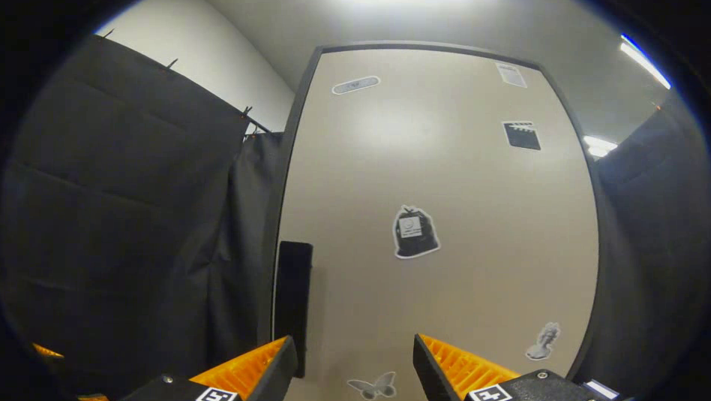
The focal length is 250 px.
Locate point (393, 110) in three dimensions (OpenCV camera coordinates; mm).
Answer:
(43, -120, 258)

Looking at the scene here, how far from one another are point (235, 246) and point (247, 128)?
70.9 centimetres

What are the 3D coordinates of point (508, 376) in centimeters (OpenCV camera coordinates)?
(7.4, 8.9, 6.4)

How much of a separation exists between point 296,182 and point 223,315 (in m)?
0.70

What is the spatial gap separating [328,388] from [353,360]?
51 mm

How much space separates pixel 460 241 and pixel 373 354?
143 mm

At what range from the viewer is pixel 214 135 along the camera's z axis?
0.87 m

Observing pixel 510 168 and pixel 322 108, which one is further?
pixel 322 108

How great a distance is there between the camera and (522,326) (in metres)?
0.16

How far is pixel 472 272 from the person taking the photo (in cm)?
18.5

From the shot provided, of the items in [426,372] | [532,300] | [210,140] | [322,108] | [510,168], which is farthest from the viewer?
[210,140]

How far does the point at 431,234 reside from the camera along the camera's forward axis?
0.670 ft

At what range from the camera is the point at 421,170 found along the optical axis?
227mm

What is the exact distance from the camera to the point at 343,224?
0.727 ft

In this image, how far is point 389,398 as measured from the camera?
0.15 meters

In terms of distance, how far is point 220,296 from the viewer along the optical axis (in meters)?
0.66

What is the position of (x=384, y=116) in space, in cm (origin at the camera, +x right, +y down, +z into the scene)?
(3.2, -11.0, 25.7)

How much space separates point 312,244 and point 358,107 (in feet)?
0.61

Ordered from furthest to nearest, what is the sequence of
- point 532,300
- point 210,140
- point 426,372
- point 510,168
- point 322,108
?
point 210,140 → point 322,108 → point 510,168 → point 532,300 → point 426,372

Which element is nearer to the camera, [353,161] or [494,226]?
[494,226]

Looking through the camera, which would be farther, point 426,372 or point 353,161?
point 353,161

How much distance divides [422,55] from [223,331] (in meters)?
0.97

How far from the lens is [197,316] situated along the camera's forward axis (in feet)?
1.83
